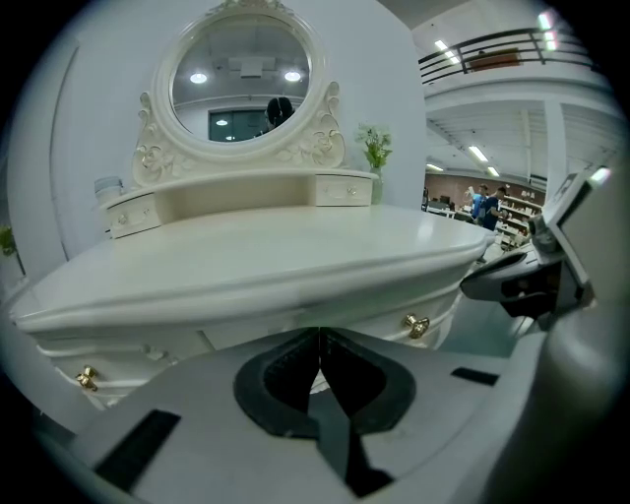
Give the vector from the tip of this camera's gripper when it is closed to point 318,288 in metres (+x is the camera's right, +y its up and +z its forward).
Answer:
(-0.006, 0.033, -0.030)

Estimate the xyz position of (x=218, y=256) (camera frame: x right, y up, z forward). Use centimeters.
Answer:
(-7.7, -0.4, 10.4)

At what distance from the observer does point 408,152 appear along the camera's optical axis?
1.809 feet

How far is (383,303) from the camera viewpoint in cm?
11.7

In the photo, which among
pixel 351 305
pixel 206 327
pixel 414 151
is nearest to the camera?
pixel 206 327

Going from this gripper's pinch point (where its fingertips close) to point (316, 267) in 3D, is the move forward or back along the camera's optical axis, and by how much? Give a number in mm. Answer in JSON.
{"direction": "back", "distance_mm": 25}

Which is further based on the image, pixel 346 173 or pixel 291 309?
pixel 346 173

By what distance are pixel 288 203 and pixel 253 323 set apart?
14.80 inches

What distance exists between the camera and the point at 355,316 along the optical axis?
113 mm

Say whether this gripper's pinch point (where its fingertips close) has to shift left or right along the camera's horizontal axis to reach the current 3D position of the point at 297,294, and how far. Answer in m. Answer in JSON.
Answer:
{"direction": "left", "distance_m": 0.018}

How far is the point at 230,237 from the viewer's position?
0.471 feet

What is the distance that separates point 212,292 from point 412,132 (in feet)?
3.018

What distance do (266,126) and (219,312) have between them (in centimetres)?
50.5

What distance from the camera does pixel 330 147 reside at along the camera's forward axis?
16.00 inches

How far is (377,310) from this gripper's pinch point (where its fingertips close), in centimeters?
4.7

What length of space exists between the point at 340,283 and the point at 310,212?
0.727ft

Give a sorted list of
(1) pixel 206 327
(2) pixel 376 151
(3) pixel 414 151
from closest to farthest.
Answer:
(1) pixel 206 327
(2) pixel 376 151
(3) pixel 414 151

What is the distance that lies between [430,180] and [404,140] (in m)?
5.989

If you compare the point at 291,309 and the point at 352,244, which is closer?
the point at 291,309

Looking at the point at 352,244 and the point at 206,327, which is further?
the point at 352,244

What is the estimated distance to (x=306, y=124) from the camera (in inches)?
14.09

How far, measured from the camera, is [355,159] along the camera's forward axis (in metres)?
0.459

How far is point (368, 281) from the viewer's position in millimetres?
87

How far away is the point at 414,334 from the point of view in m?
0.139

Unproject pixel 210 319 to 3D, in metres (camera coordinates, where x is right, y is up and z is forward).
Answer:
(-0.056, -0.037, 0.065)

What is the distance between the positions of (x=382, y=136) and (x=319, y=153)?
19.6 centimetres

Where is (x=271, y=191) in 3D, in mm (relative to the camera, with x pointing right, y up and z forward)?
(-122, 163, 378)
